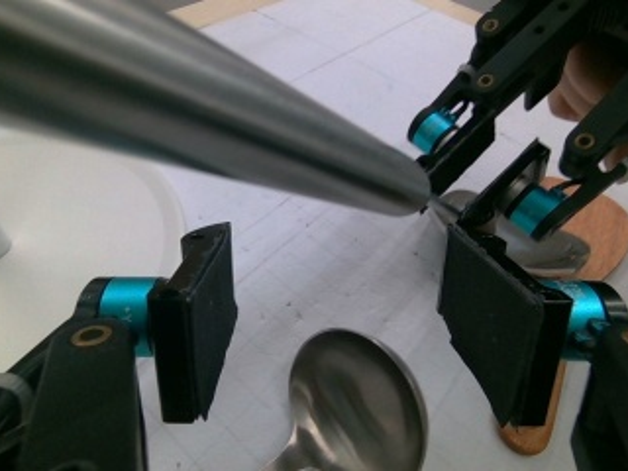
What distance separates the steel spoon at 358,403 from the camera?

about 0.177 m

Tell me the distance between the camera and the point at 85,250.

about 0.235 m

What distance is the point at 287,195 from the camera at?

about 0.301 m

